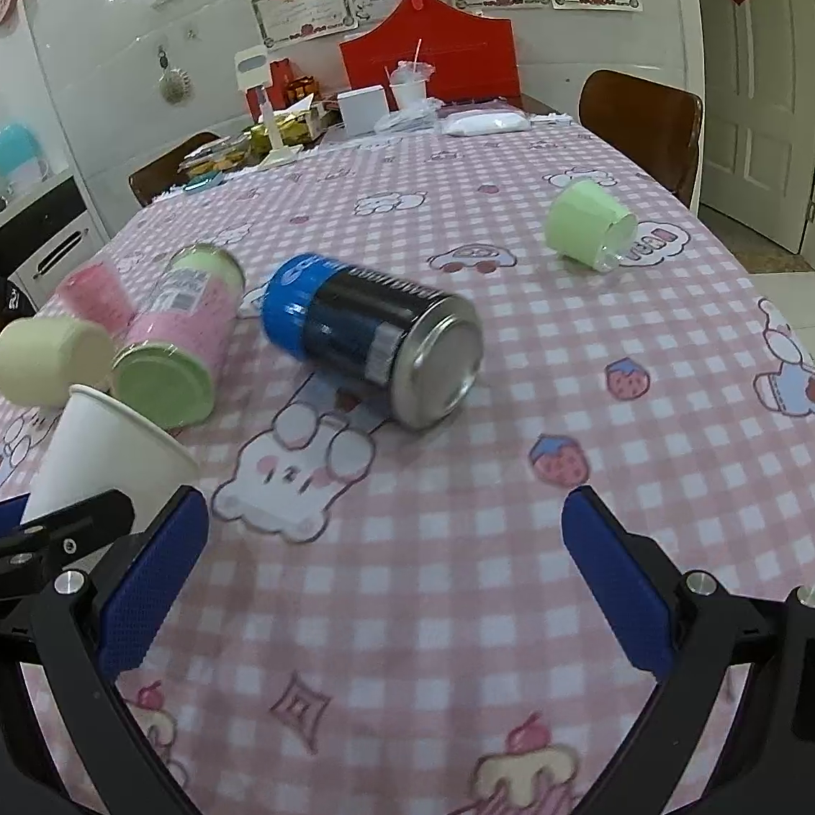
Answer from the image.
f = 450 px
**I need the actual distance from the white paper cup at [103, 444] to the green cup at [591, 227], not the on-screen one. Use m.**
0.298

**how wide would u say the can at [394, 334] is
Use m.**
0.052

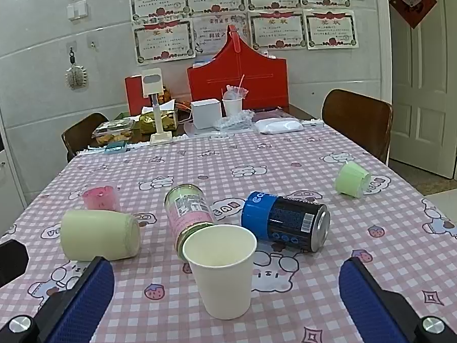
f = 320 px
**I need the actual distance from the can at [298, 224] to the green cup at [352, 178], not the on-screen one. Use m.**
0.185

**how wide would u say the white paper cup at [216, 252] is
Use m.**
0.060

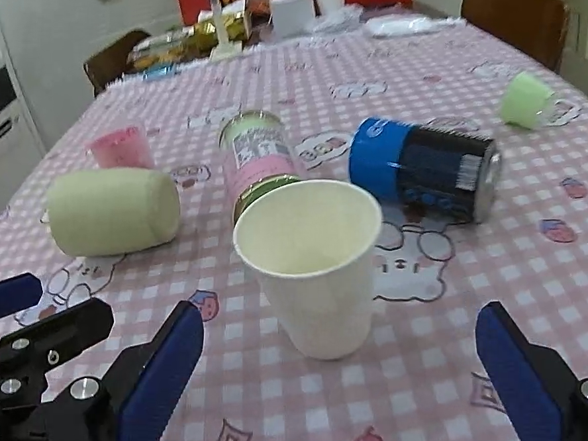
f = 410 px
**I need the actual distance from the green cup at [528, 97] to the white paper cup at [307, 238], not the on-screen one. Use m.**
0.301

